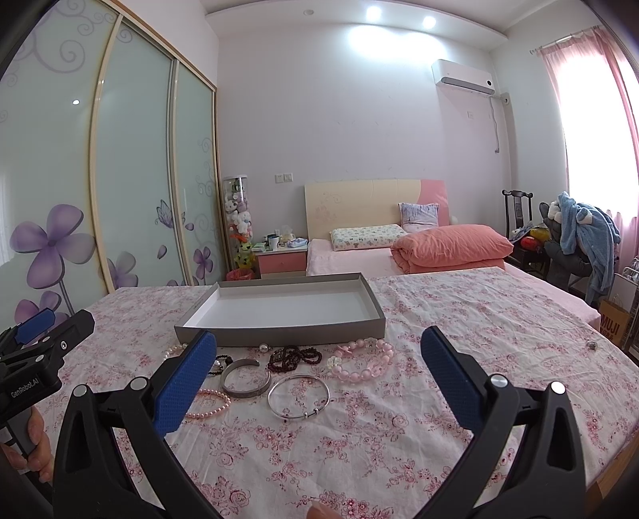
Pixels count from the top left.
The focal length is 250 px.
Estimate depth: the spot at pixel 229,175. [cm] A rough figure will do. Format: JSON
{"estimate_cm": 232}
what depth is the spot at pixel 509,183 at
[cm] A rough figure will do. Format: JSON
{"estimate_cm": 232}
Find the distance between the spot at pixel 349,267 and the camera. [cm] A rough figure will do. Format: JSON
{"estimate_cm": 159}
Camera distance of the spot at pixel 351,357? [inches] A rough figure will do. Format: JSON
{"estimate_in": 12}
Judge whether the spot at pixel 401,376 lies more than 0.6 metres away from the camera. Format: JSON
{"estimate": false}
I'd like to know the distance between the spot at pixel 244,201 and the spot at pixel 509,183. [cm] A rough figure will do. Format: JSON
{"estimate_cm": 314}
